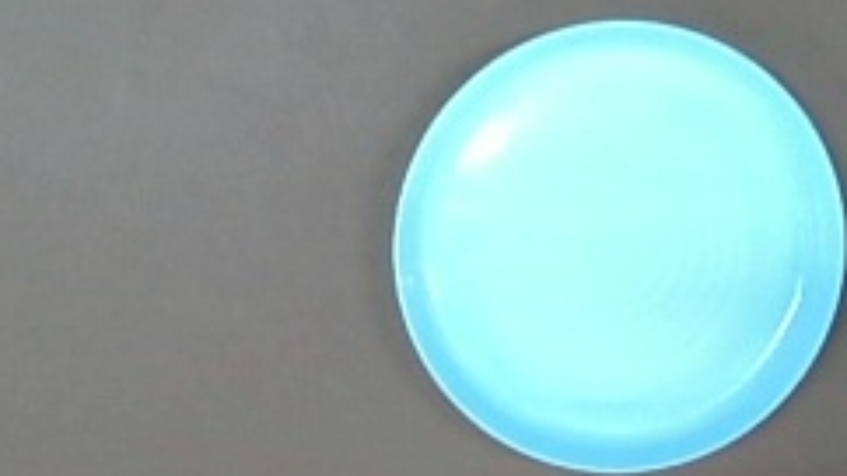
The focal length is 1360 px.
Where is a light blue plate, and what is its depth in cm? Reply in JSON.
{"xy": [621, 236], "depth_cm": 57.4}
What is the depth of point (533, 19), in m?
0.57
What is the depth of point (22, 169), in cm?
59.2
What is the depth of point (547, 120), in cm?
56.8
